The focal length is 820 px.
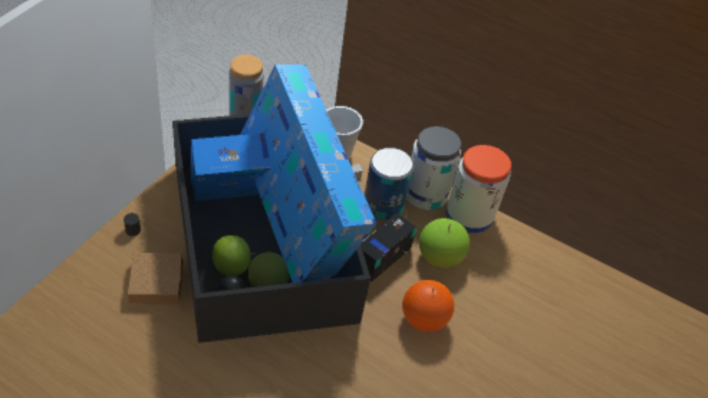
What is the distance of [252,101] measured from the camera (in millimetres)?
1525

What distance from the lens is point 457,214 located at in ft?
4.745

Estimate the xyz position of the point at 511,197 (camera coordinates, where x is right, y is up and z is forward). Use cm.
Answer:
(36.2, 0.2, 197.0)

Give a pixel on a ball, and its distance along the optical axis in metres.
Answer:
[267,270], 1.282 metres

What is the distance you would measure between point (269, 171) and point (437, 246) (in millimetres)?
298

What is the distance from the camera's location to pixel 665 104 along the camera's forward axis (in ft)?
5.337

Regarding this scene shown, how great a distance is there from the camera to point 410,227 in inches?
54.52

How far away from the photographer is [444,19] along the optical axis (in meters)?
1.771

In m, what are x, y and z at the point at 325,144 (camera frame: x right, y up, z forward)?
(-0.043, 0.081, 1.234)

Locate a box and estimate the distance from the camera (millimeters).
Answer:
[308,178], 1229 millimeters

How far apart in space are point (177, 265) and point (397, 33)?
81.2cm

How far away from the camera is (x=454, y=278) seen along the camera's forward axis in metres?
1.398

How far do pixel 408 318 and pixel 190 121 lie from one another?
501 millimetres

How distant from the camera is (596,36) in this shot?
1617 mm

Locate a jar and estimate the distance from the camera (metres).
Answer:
[244, 84], 1.492 metres

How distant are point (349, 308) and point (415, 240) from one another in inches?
8.89

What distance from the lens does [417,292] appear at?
50.49 inches
